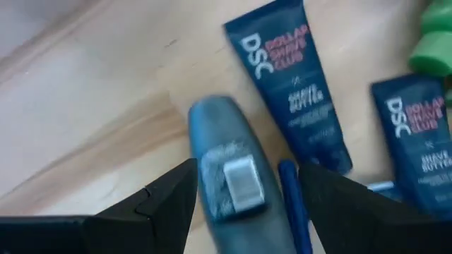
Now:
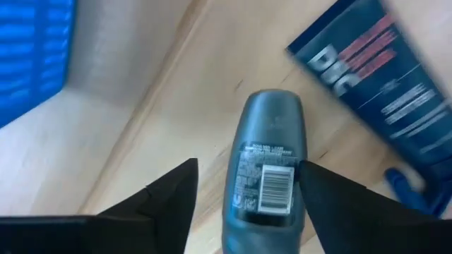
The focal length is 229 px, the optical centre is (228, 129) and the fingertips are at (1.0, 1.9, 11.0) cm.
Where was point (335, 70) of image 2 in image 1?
[259, 55]
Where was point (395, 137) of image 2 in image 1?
[291, 125]
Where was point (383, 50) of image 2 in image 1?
[297, 51]
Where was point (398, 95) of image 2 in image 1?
[299, 89]
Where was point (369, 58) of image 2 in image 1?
[285, 54]
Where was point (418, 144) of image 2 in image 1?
[306, 134]
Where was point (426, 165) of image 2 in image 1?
[308, 155]
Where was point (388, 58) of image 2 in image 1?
[299, 59]
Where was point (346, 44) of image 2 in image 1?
[270, 37]
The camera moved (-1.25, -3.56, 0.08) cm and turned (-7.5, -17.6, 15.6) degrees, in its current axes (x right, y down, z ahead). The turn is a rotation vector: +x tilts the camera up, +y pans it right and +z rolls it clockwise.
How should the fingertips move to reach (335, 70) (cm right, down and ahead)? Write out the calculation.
Same point in image 1: (259, 55)
Lens distortion: small
Without the rotation = (259, 55) rotated by (7.5, 17.6, -15.6) degrees = (310, -4)
Shift in y = -4 - 70 = -74 px
Pixels from centre = -4 - 129 = -133 px
Depth = (focal length × move down - pixels from centre × move ahead) / shift = (229 × (-3.56) - (-133) × 0.08) / (-74) = (-815.24 - (-10.64)) / (-74) = -804.6 / (-74) = 10.9 cm
Right of the camera = (x - centre x) × depth / focal length = (335 - 228) × 10.9 / 229 = 5.1 cm
Down from the camera = (y - centre y) × depth / focal length = (70 - 129) × 10.9 / 229 = -2.8 cm
From the fingertips = (right, down, depth) - fingertips = (5.1, -2.8, 10.9) - (1.0, 1.9, 11.0) = (4.1, -4.7, -0.1) cm
Between the fingers? no
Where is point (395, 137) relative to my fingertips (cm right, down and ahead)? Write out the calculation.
Same point in image 1: (291, 125)
Lens distortion: small
Without the rotation = (291, 125) rotated by (7.5, 17.6, -15.6) degrees = (369, 62)
Shift in y = 62 - 137 = -75 px
Pixels from centre = 62 - 129 = -67 px
Depth = (focal length × move down - pixels from centre × move ahead) / shift = (229 × (-3.56) - (-67) × 0.08) / (-75) = (-815.24 - (-5.36)) / (-75) = -809.88 / (-75) = 10.8 cm
Right of the camera = (x - centre x) × depth / focal length = (395 - 228) × 10.8 / 229 = 7.9 cm
Down from the camera = (y - centre y) × depth / focal length = (137 - 129) × 10.8 / 229 = 0.4 cm
From the fingertips = (right, down, depth) - fingertips = (7.9, 0.4, 10.8) - (1.0, 1.9, 11.0) = (6.9, -1.5, -0.2) cm
Between the fingers? no
